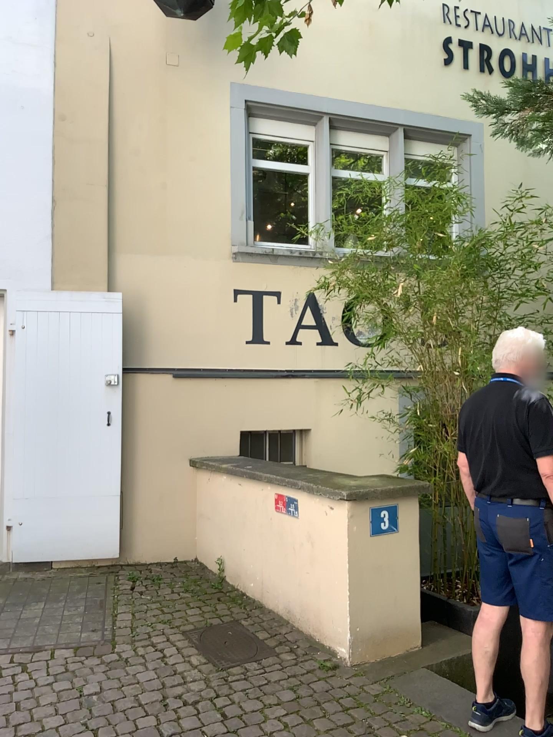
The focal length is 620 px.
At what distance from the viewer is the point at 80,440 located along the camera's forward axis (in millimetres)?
4719

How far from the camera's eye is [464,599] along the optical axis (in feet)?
13.7

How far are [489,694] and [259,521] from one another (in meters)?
1.87

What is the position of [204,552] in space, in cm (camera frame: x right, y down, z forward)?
(-59, 150, 496)

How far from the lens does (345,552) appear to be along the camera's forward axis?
3359 mm

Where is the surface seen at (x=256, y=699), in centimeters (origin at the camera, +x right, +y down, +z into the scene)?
(-10, 158, 292)

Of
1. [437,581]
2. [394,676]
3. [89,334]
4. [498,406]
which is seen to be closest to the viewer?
[498,406]

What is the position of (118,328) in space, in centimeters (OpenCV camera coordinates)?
(-125, -30, 484)

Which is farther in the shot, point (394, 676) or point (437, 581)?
point (437, 581)

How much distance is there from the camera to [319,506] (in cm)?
356

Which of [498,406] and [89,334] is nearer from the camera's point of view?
[498,406]

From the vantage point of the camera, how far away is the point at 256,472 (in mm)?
4348

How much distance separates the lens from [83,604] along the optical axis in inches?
159

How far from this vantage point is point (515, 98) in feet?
7.99

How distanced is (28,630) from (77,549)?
3.49 ft

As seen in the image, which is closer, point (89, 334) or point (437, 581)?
point (437, 581)

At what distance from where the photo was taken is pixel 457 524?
4258mm

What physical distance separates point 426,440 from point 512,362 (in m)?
1.82

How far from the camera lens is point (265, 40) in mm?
3564

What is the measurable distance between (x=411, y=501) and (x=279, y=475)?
932 mm

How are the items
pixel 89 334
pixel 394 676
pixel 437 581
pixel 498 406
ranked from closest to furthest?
pixel 498 406 → pixel 394 676 → pixel 437 581 → pixel 89 334

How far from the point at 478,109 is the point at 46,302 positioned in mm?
3454

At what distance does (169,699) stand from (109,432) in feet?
7.42
